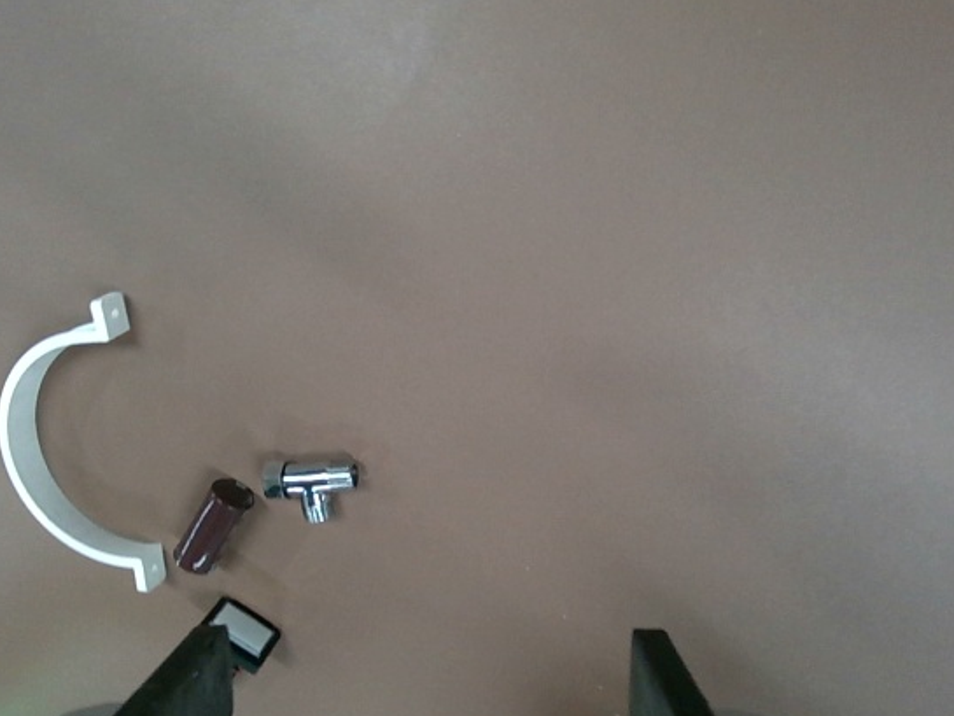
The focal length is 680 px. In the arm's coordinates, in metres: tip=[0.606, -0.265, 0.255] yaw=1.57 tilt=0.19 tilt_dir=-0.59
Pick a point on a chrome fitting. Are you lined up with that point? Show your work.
Chrome fitting: at (308, 480)
Where the gripper would land: (501, 406)
Error right in the picture ≈ -0.121 m
Error up in the picture ≈ -0.045 m
Picture right, in the arm's axes = (cos(yaw), sin(yaw)) = (cos(1.57), sin(1.57)) = (0.001, 1.000)
Picture up, in the arm's axes = (-sin(yaw), cos(yaw)) = (-1.000, 0.001)
Move = error right · picture right + error up · picture up = -0.121 · (0.001, 1.000) + (-0.045) · (-1.000, 0.001) = (0.045, -0.121) m
Target = tip + move = (0.606, -0.265) + (0.045, -0.121) = (0.651, -0.386) m
Distance to move = √(0.045² + (-0.121)²) = 0.129 m
Lined up (within 0.02 m)? 0.129 ≥ 0.02, so no
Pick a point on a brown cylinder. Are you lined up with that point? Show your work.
Brown cylinder: at (210, 522)
Where the gripper would land: (501, 406)
Error right in the picture ≈ -0.187 m
Error up in the picture ≈ -0.073 m
Picture right, in the arm's axes = (cos(yaw), sin(yaw)) = (cos(1.57), sin(1.57)) = (0.001, 1.000)
Picture up, in the arm's axes = (-sin(yaw), cos(yaw)) = (-1.000, 0.001)
Move = error right · picture right + error up · picture up = -0.187 · (0.001, 1.000) + (-0.073) · (-1.000, 0.001) = (0.073, -0.187) m
Target = tip + move = (0.606, -0.265) + (0.073, -0.187) = (0.679, -0.452) m
Distance to move = √(0.073² + (-0.187)²) = 0.201 m
Lined up (within 0.02 m)? 0.201 ≥ 0.02, so no
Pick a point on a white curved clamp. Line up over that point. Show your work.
White curved clamp: at (39, 456)
Where the gripper would land: (501, 406)
Error right in the picture ≈ -0.320 m
Error up in the picture ≈ -0.037 m
Picture right, in the arm's axes = (cos(yaw), sin(yaw)) = (cos(1.57), sin(1.57)) = (0.001, 1.000)
Picture up, in the arm's axes = (-sin(yaw), cos(yaw)) = (-1.000, 0.001)
Move = error right · picture right + error up · picture up = -0.320 · (0.001, 1.000) + (-0.037) · (-1.000, 0.001) = (0.037, -0.320) m
Target = tip + move = (0.606, -0.265) + (0.037, -0.320) = (0.643, -0.585) m
Distance to move = √(0.037² + (-0.320)²) = 0.322 m
Lined up to begin with (within 0.02 m)? 0.322 ≥ 0.02, so no
